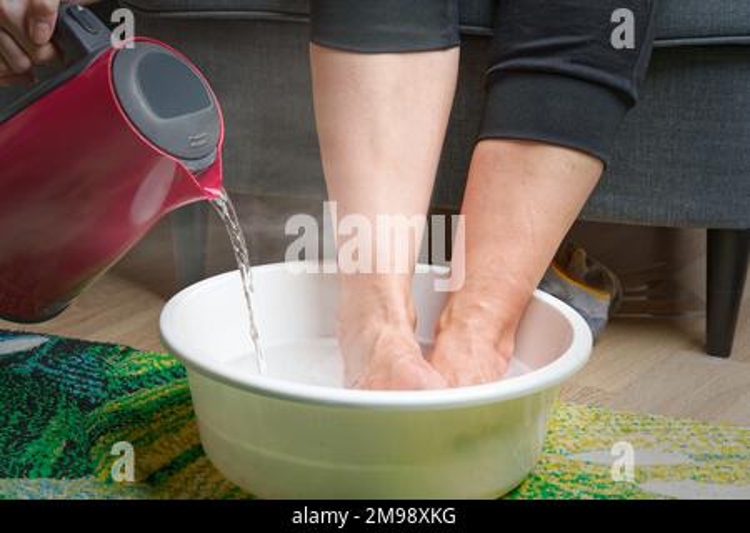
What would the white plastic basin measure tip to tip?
1.1 ft
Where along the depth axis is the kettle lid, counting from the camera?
4.5 ft
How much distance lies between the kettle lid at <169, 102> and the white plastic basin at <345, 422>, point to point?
1.1 ft
